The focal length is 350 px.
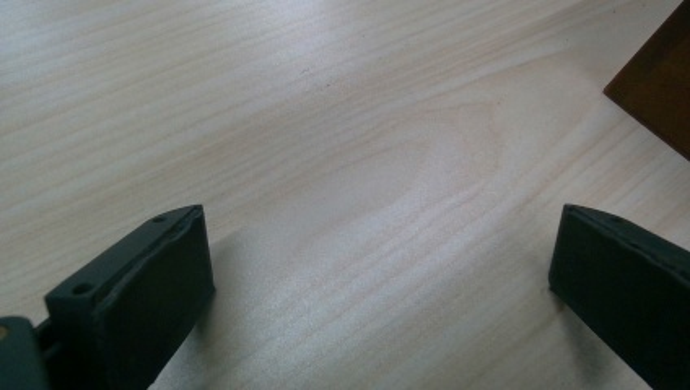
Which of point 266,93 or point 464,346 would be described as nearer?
point 464,346

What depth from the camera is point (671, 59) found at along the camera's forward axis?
4.29 inches

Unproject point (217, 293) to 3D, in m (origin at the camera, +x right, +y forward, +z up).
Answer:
(-0.036, 0.100, -0.028)

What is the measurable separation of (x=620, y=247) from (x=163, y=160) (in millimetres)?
128

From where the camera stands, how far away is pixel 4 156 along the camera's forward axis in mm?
118

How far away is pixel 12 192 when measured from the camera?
0.113 meters

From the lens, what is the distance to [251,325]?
0.306 ft

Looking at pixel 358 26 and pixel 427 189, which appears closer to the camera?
pixel 427 189

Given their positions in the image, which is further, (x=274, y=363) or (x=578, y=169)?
(x=578, y=169)

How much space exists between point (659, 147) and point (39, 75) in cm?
22.7

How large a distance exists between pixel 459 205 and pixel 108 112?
0.127 metres

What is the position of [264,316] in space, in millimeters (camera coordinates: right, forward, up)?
(-22, 95, -33)

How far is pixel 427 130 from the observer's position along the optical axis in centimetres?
12.4

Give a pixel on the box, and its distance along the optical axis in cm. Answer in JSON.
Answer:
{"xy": [656, 85], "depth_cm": 11.5}

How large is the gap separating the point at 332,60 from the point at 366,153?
0.143ft

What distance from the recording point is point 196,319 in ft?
0.258

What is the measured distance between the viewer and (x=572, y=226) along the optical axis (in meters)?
0.082

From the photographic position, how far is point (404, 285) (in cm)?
10.0
